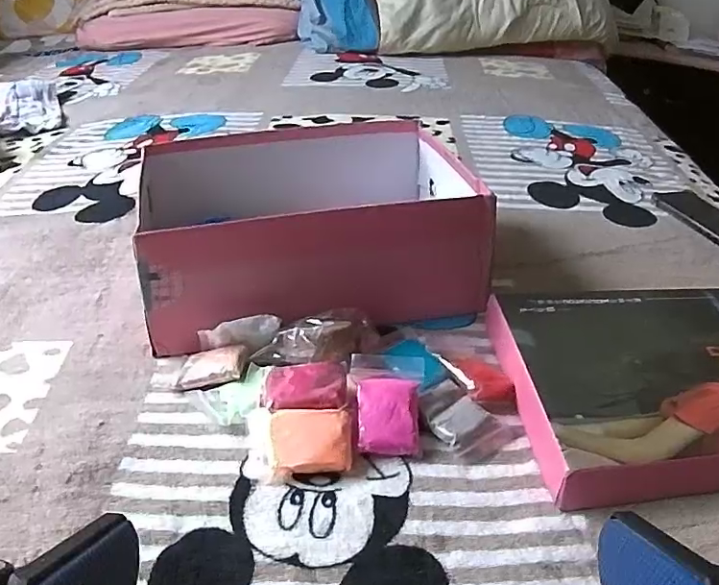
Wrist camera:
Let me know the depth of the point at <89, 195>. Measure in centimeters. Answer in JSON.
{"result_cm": 80.3}

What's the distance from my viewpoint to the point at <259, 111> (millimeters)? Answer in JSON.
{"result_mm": 1068}

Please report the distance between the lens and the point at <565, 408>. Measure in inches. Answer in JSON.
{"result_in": 17.3}

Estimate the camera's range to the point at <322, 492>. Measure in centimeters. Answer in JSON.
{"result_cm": 42.0}

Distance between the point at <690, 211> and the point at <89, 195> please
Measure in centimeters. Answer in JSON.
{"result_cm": 70.0}

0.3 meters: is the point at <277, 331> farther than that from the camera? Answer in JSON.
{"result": true}

